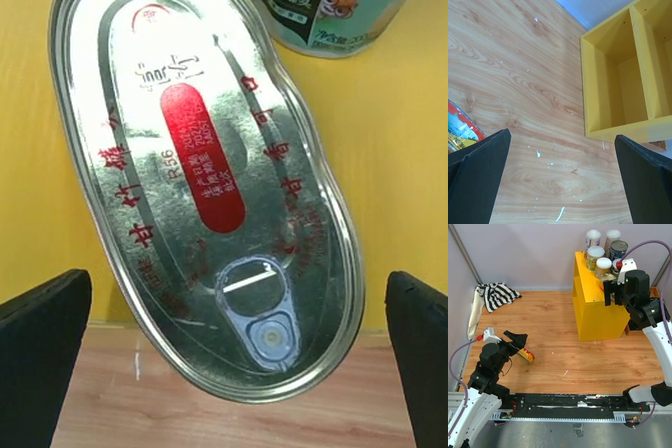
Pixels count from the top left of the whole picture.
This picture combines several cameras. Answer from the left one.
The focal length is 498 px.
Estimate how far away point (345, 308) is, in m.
0.140
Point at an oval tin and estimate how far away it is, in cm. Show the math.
Location: (204, 160)
Opposite edges: (93, 214), (315, 128)
Size in the image = sqrt((315 - 93)^2 + (214 - 128)^2) = 238 px
Physical size: about 7.0 cm
Depth = focal length * physical size / size in the image = 498 * 7.0 / 238 = 14.6 cm
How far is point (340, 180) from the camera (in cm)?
19.7
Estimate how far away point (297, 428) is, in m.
0.501
